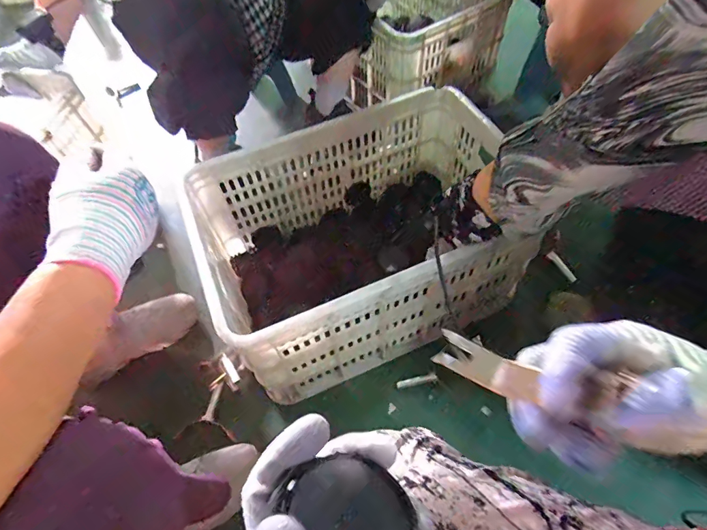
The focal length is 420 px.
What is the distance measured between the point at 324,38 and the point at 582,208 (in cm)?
81.8

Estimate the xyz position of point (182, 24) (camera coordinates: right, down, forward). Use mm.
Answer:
(-352, -495, 865)

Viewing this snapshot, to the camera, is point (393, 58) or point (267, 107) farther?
point (267, 107)

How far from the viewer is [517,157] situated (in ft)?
1.525

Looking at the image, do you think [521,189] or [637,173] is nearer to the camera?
[637,173]

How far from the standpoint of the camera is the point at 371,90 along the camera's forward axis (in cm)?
108.8

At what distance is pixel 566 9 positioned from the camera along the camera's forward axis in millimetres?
695

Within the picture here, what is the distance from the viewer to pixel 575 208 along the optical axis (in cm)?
47.6

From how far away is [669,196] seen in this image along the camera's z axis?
0.421 metres

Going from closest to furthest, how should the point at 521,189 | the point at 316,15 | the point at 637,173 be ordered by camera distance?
the point at 637,173
the point at 521,189
the point at 316,15

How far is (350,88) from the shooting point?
1.121 m

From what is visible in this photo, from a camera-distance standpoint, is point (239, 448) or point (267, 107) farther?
point (267, 107)

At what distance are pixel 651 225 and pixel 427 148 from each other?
519 mm

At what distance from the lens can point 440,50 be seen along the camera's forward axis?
0.979m

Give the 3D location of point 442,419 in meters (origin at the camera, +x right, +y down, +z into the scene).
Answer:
(0.156, 0.272, 0.741)

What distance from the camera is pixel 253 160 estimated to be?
73.8 centimetres

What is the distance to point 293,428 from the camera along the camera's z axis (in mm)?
199

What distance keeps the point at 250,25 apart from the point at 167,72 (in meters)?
0.205

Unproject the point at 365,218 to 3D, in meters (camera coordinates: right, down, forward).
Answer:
(0.027, -0.104, 0.944)

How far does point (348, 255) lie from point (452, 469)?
71.2cm

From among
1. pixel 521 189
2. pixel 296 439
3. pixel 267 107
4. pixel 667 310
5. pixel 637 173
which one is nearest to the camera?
pixel 296 439

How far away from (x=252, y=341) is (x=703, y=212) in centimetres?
51.2

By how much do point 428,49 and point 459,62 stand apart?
0.322 feet
